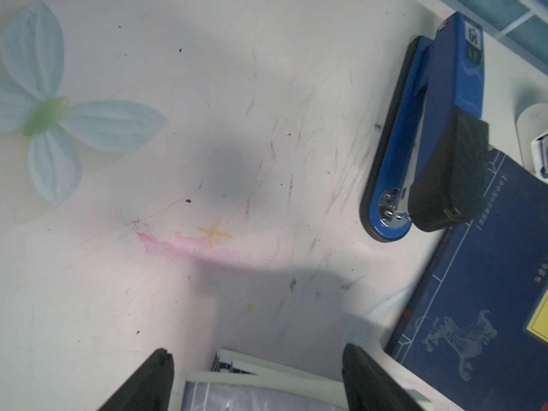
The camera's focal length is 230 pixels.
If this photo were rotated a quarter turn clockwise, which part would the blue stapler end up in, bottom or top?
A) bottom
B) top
A

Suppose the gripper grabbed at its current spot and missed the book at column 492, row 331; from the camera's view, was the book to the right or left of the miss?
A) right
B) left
A

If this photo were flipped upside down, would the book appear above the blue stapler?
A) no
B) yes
B

